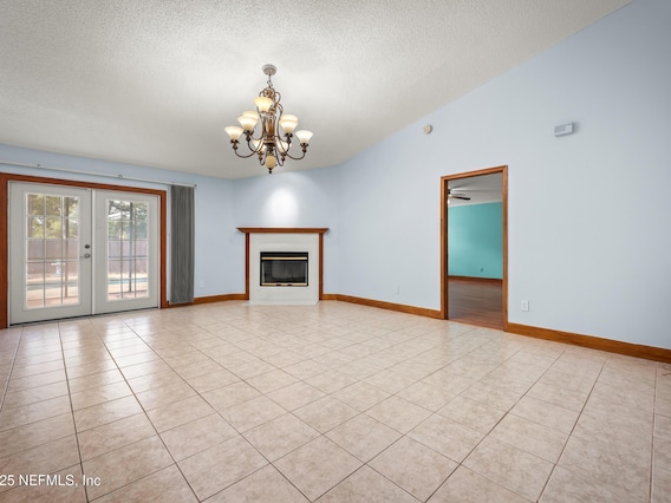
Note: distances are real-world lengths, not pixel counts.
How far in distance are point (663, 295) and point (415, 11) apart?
334 centimetres

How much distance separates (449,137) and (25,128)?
5401 mm

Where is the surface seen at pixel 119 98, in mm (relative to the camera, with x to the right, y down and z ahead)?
(-2268, -1617, 3393)

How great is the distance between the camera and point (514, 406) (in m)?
2.02

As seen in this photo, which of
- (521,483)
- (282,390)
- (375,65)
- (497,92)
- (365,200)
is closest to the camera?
(521,483)

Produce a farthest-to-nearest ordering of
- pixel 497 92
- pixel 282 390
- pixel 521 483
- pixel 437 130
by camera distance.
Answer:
pixel 437 130 > pixel 497 92 > pixel 282 390 > pixel 521 483

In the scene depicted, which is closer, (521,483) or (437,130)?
(521,483)

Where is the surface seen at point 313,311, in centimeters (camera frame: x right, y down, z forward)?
(-36, 102, 531)

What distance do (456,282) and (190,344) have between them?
25.6 feet

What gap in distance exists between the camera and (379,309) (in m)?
5.28

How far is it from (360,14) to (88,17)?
1976 millimetres

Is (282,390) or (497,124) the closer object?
(282,390)

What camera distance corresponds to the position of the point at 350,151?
560cm

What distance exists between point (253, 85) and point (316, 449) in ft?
10.7

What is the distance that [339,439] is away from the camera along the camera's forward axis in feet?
5.68

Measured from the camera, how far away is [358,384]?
2429 millimetres

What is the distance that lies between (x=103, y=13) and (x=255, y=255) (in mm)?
4495

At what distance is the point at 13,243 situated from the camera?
458 cm

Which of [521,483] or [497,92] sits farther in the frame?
[497,92]

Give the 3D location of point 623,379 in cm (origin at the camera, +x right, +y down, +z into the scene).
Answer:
(231, 103, 238)

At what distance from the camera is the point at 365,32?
103 inches

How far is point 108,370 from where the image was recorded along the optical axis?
2.85m

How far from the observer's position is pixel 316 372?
2681 millimetres
